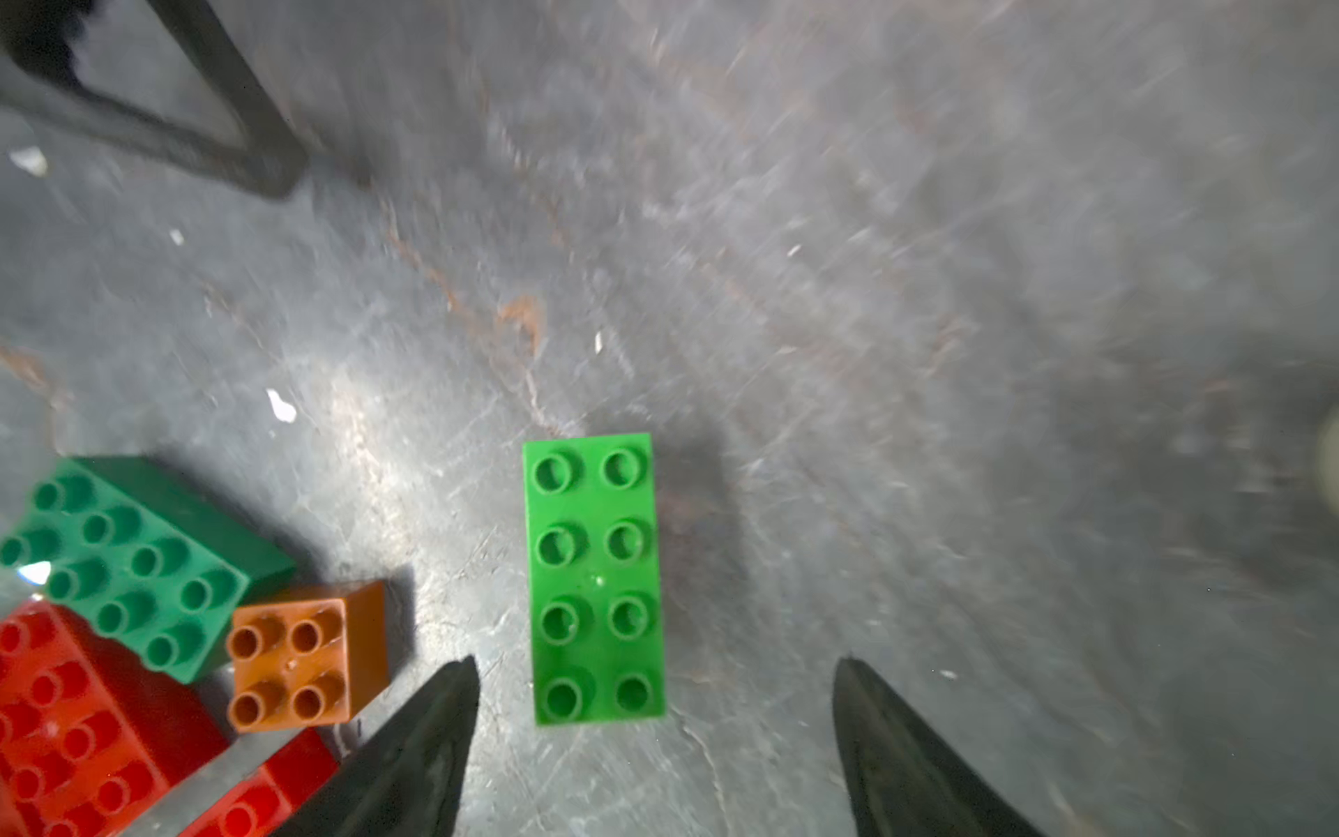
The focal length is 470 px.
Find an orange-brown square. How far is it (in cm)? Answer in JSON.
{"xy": [305, 655], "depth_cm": 13.1}
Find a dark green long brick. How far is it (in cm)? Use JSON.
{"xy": [139, 559], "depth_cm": 13.0}
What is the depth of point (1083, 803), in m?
0.148
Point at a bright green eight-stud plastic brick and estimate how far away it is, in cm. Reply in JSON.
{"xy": [594, 578], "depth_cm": 11.5}
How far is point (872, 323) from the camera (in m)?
0.158
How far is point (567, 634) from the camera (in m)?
0.113
